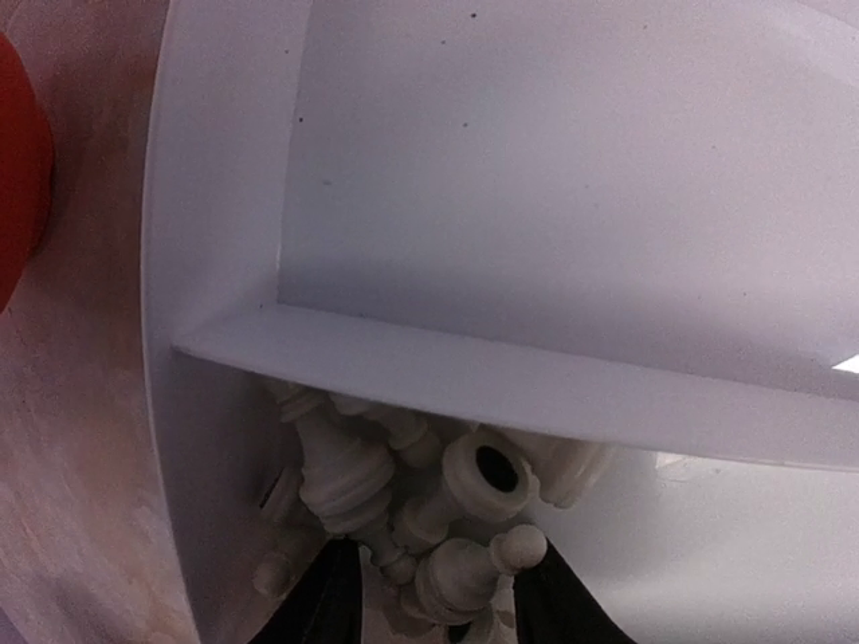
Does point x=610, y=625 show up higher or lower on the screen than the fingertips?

lower

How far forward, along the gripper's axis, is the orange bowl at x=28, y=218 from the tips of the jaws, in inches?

~1.2 in

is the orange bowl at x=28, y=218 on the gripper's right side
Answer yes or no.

no

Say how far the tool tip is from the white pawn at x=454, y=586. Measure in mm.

~16 mm

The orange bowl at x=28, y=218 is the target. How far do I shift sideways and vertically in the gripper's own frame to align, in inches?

left: 4.1 in / up: 2.8 in

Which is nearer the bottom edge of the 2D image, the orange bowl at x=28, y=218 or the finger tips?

the finger tips

